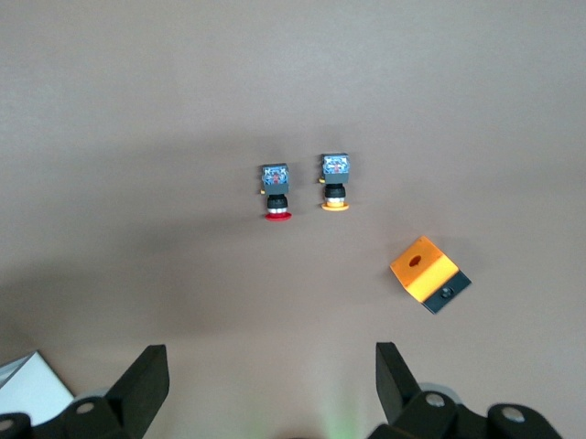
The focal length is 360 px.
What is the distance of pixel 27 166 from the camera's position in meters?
0.480

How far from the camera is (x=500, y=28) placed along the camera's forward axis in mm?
453

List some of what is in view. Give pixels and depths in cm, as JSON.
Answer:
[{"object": "red-capped button", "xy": [276, 192], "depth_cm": 48.2}, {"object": "orange cube", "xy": [424, 271], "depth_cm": 48.3}, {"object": "orange-yellow-capped button", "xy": [335, 183], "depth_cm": 48.0}]

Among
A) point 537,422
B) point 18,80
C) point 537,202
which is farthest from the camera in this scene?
point 537,202

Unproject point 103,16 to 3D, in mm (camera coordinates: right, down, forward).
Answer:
(-234, -249, 427)

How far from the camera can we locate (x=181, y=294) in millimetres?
555

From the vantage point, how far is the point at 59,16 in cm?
42.4

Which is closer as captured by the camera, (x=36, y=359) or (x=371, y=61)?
(x=371, y=61)

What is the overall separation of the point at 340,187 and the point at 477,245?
249mm

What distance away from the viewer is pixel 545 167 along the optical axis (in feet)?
1.696

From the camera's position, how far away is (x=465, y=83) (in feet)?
1.552

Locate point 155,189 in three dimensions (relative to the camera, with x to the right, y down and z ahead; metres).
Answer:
(-0.198, -0.044, 0.500)

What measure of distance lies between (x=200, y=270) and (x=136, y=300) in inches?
4.51

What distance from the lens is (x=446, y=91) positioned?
475 millimetres

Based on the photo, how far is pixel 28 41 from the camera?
43.1 cm

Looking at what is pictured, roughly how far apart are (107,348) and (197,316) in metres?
0.162

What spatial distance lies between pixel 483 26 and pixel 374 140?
7.68 inches

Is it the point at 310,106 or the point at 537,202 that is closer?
the point at 310,106
